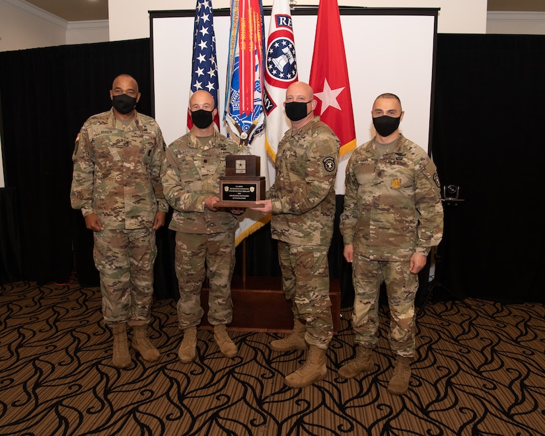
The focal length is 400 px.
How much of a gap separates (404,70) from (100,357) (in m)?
3.10

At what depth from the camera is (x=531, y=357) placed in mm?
2670

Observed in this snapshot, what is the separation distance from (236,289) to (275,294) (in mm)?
298

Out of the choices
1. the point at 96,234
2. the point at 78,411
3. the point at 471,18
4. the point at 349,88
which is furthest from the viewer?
the point at 471,18

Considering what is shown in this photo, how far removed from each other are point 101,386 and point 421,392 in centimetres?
183

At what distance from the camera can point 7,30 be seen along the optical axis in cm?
468

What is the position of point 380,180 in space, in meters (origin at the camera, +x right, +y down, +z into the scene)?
(0.60, -0.21, 2.19)

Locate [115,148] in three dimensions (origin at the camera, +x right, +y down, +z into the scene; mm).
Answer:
(-966, -430, 2441)

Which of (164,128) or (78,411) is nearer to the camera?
(78,411)

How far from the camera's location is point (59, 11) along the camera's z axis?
17.3 feet

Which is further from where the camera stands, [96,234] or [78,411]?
[96,234]

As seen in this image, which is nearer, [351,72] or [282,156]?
[282,156]

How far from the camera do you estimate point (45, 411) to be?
2055 mm

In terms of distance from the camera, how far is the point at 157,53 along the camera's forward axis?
10.9 ft

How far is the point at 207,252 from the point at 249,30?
1654 millimetres

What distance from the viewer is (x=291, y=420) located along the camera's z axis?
6.54 ft

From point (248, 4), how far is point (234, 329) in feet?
8.00

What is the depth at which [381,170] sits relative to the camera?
2186 mm

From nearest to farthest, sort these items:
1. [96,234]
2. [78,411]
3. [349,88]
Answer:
1. [78,411]
2. [96,234]
3. [349,88]

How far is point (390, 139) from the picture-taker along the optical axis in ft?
7.28

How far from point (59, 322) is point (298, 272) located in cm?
212

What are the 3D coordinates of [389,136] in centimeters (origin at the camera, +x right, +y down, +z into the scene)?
(65, -46, 221)

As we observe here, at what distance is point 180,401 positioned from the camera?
213 centimetres
